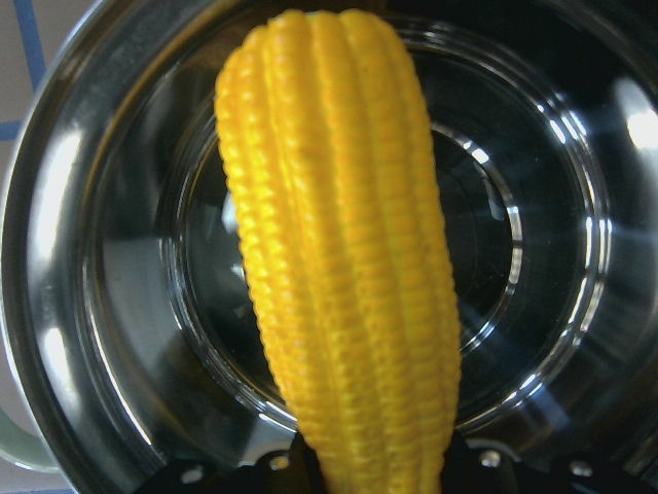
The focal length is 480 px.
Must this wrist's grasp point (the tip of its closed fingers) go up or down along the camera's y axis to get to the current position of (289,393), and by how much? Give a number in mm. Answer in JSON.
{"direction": "up", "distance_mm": 24}

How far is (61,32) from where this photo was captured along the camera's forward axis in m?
0.255

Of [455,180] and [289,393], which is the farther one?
[455,180]

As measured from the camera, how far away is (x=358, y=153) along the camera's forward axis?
0.095 m

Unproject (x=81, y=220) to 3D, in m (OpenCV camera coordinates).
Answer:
(-0.079, -0.008, 0.149)

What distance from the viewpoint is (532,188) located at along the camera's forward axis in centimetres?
21.6

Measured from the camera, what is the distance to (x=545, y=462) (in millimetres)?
196

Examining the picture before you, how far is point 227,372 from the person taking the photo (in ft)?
0.727

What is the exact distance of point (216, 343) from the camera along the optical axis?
0.226 meters

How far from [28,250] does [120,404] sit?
6.1 centimetres

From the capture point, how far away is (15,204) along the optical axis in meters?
0.135

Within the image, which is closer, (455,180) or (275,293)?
(275,293)

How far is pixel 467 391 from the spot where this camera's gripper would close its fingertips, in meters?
0.094

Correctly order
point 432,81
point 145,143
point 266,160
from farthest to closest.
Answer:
point 432,81, point 145,143, point 266,160

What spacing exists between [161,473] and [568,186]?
0.627 ft

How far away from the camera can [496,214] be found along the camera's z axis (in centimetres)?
22.6

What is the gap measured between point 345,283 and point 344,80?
0.133 feet

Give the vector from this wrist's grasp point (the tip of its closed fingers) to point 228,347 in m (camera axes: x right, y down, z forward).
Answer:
(-0.062, -0.010, 0.068)

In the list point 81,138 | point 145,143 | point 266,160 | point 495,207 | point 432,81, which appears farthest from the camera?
point 495,207

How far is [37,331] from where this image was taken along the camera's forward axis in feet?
0.485

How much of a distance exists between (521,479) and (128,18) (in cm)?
15.3

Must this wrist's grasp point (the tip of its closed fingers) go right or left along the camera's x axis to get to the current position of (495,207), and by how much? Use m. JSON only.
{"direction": "right", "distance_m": 0.065}

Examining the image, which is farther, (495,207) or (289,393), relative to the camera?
(495,207)

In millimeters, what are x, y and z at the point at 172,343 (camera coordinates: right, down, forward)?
(-67, 40, 198)

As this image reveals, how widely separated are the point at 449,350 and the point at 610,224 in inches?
5.44

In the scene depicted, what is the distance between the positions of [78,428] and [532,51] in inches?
7.95

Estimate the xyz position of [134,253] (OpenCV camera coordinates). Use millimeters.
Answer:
(-74, 3, 177)
